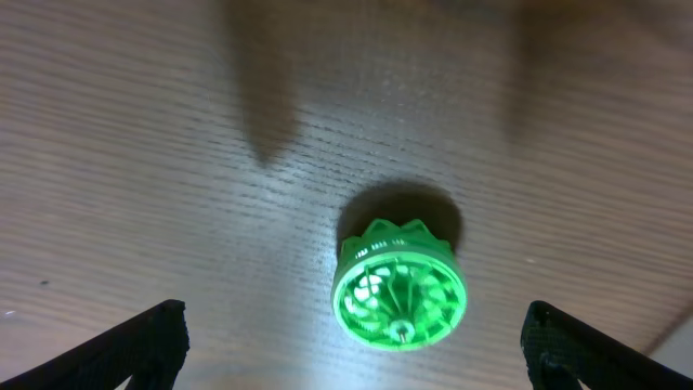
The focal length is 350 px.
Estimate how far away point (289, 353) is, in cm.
18.6
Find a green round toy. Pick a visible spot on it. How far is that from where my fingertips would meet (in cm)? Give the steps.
Where the fingertips would meet: at (345, 319), depth: about 9.5 cm
Green round toy: at (397, 286), depth: about 12.6 cm
Ahead = object depth - fingertip depth = 12.6 - 9.5 = 3.1 cm
Right of the fingertips: about 1.9 cm
Down from the fingertips: about -0.1 cm
Straight-line distance = sqrt(ahead^2 + right^2 + down^2) = sqrt(3.1^2 + 1.9^2 + (-0.1)^2) = 3.6 cm
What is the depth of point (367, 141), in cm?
12.8
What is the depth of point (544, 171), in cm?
13.2
